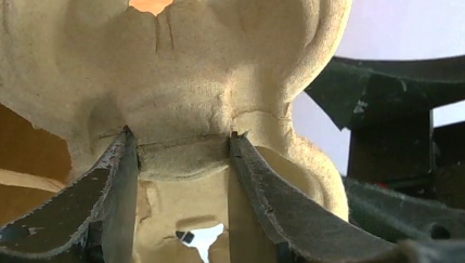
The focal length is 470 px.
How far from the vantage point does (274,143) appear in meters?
0.149

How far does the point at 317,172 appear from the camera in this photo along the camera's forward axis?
159mm

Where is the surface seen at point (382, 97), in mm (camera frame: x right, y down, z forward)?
(82, -19, 269)

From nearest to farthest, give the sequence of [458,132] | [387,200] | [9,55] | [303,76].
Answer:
1. [9,55]
2. [303,76]
3. [387,200]
4. [458,132]

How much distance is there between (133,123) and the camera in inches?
5.41

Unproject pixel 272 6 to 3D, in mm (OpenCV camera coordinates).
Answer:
(11, -36, 133)

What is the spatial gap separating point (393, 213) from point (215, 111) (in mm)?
114

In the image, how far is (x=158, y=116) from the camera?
5.41 inches

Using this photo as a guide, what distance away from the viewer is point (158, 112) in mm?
137

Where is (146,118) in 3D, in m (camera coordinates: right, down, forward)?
(-0.026, -0.004, 0.137)

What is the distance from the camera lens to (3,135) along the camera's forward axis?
35.8 cm

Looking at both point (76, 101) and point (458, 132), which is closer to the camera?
point (76, 101)

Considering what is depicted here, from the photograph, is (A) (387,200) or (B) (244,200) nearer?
(B) (244,200)

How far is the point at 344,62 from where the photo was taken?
25.4 centimetres

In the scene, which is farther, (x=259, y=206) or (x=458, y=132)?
(x=458, y=132)

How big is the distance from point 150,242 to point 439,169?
0.160 m

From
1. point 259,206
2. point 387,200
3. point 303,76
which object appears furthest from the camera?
point 387,200

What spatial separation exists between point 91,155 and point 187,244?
0.052 meters

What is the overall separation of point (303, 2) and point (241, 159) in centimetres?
4.4

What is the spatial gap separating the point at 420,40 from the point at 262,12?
680mm

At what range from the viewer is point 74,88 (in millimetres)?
133

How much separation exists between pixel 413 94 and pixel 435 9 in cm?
53.9

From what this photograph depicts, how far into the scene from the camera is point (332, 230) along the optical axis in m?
0.080
